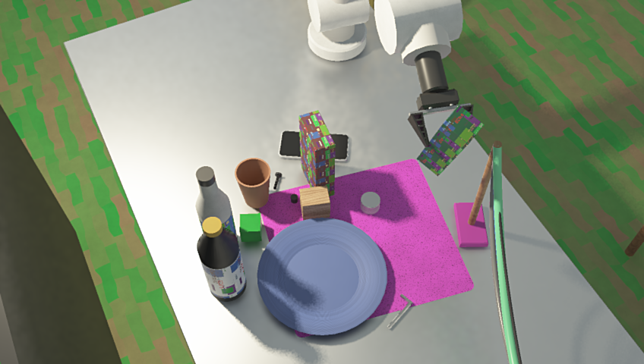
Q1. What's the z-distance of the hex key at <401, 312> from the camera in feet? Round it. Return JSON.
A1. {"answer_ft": 4}

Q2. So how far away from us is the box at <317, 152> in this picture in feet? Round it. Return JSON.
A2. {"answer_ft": 4}

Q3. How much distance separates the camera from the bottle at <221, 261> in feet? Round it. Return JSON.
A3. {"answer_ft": 4}

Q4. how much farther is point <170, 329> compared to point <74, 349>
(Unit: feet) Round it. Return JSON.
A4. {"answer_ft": 2}

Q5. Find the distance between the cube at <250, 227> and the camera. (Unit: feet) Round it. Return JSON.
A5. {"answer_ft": 4}

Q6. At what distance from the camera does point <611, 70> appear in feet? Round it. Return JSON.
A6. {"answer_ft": 8}

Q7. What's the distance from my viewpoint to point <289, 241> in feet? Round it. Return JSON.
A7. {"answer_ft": 4}

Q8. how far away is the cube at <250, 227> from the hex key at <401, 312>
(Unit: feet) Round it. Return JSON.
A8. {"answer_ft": 1}

